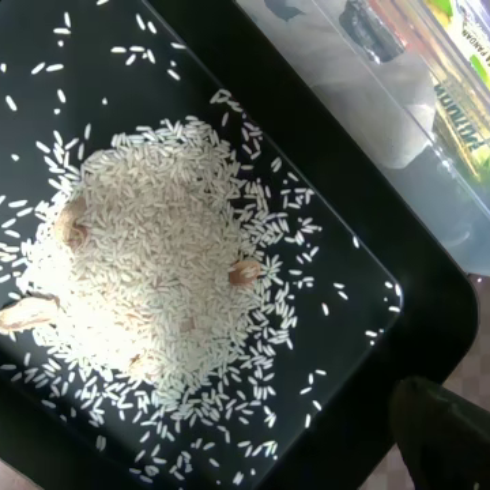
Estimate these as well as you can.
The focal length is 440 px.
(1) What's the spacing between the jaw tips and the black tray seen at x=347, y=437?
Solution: Approximately 6.5 in
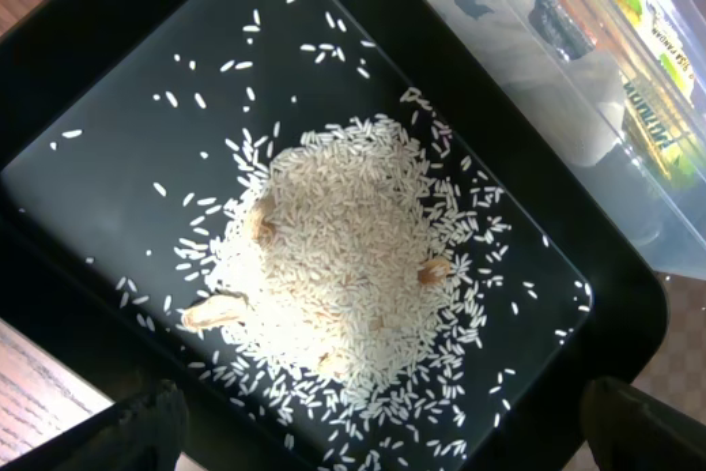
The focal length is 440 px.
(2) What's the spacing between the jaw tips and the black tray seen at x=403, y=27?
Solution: Approximately 6.4 in
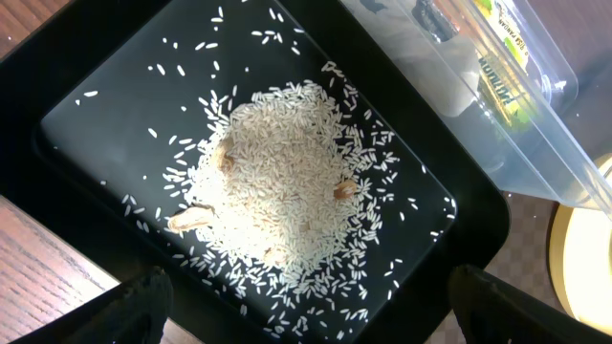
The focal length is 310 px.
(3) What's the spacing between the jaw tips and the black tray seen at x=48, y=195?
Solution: Approximately 6.0 in
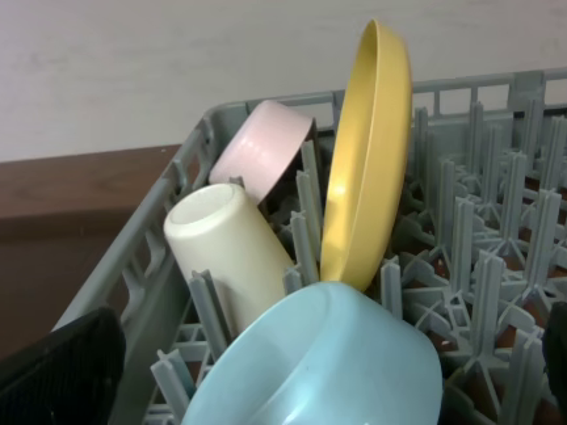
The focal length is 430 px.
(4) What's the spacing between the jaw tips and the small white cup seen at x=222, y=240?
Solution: Approximately 6.7 in
